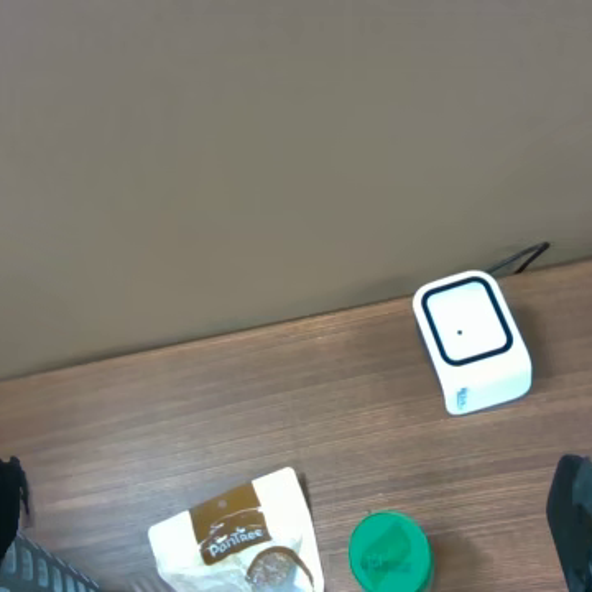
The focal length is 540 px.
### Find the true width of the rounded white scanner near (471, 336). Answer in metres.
0.089

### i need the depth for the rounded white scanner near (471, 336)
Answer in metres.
0.531

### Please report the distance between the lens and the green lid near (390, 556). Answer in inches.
16.6

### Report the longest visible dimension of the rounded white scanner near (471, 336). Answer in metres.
0.135

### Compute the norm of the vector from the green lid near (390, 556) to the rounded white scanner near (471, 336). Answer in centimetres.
22.4

